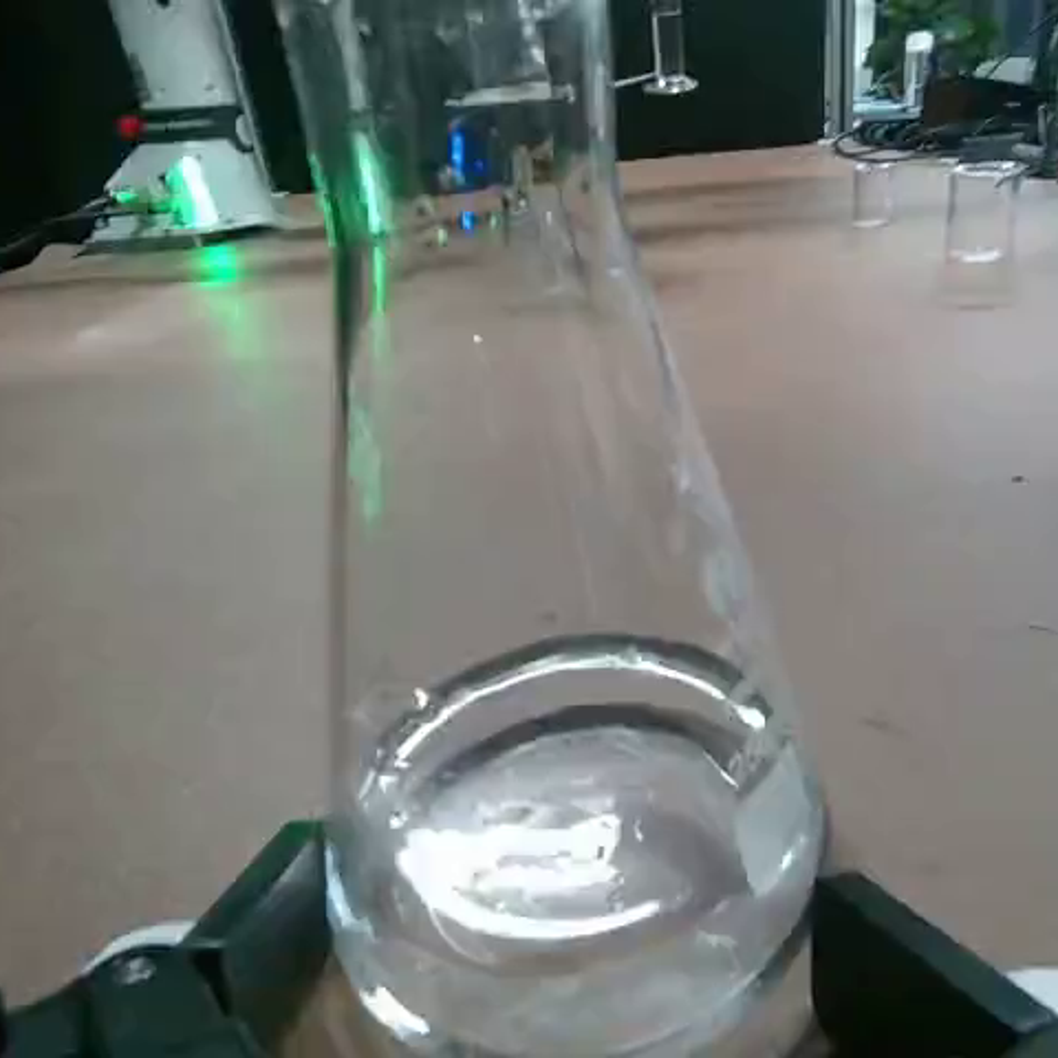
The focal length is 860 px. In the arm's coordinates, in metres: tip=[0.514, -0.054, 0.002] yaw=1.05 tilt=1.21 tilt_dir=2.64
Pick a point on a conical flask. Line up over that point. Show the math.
Conical flask: at (565, 728)
Spot straight below the gripper: (597, 831)
Offset right in the picture ≈ -0.006 m
Offset up in the picture ≈ 0.018 m
Picture right, in the arm's axes = (cos(yaw), sin(yaw)) = (cos(1.05), sin(1.05)) = (0.498, 0.867)
Picture up, in the arm's axes = (-sin(yaw), cos(yaw)) = (-0.867, 0.498)
Move = offset right × picture right + offset up × picture up = -0.006 × (0.498, 0.867) + 0.018 × (-0.867, 0.498) = (-0.019, 0.004) m
Target = tip + move = (0.514, -0.054) + (-0.019, 0.004) = (0.495, -0.050) m
Distance to move = √((-0.019)² + 0.004²) = 0.019 m
Lined up before moving (within 0.02 m)? 0.019 < 0.02, so yes
